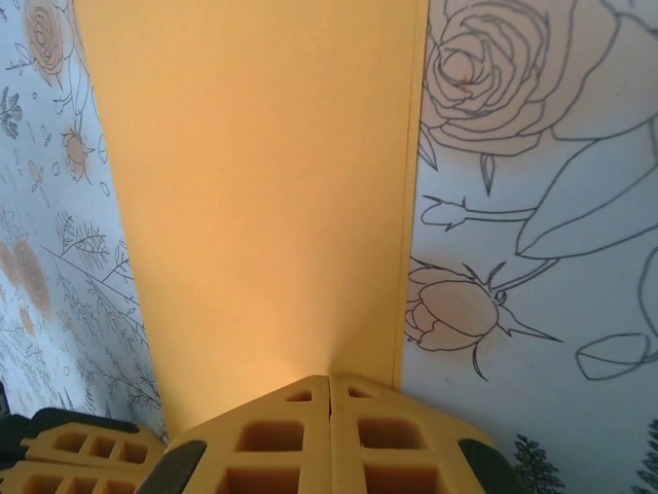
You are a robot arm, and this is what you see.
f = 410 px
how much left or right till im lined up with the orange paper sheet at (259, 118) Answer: 15 millimetres left
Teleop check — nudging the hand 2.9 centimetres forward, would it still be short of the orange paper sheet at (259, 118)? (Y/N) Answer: N
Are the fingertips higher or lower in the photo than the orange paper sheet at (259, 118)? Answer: lower
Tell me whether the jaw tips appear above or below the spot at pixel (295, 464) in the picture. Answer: above
